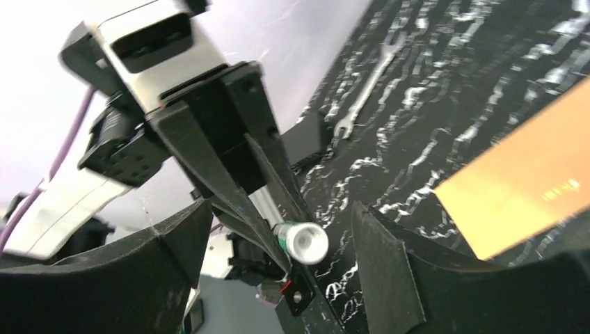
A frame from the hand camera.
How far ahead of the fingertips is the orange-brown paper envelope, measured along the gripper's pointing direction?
Around 4.6 inches to go.
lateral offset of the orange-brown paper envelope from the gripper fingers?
Close to 10.5 inches right.
